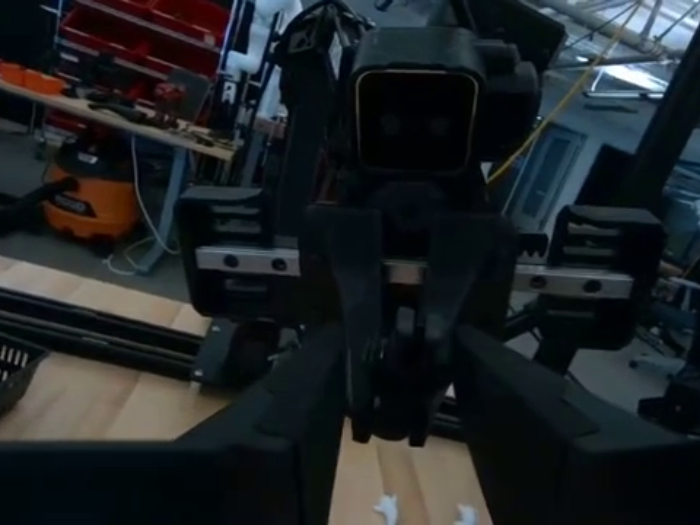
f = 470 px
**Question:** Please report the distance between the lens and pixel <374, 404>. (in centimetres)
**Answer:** It's 12.2 centimetres away.

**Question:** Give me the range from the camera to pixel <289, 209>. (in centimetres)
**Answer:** Pixel <289, 209> sits about 52.2 centimetres away.

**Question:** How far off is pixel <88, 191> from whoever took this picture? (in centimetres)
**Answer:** Somewhere near 263.4 centimetres.

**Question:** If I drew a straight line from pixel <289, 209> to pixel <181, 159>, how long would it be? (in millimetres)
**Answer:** About 2394 millimetres.

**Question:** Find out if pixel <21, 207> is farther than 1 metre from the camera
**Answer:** Yes.

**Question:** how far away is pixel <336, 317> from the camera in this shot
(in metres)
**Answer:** It's about 0.176 metres away.

